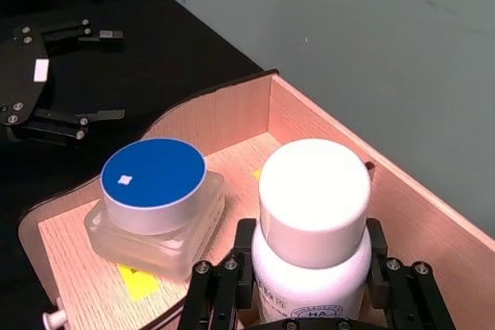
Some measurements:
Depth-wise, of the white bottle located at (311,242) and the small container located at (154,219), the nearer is the white bottle.
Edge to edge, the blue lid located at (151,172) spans 5.1 cm.
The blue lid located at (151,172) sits 21.4 cm from the camera.
